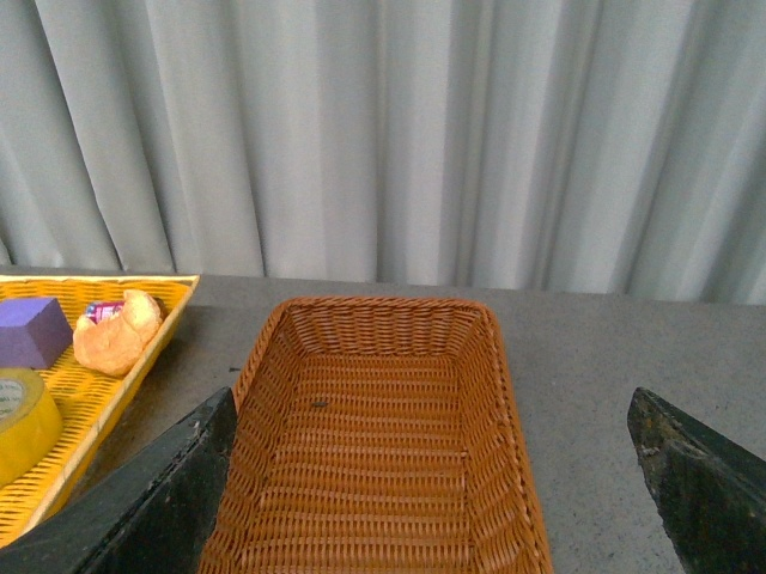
Q: Can you tell me how I should move the hand, sideways, vertically and forward or back, to get to the basket at [378, 455]?
[A] 1.3 cm left; 26.5 cm down; 21.6 cm forward
[B] 1.3 cm left; 26.5 cm up; 21.6 cm forward
A: A
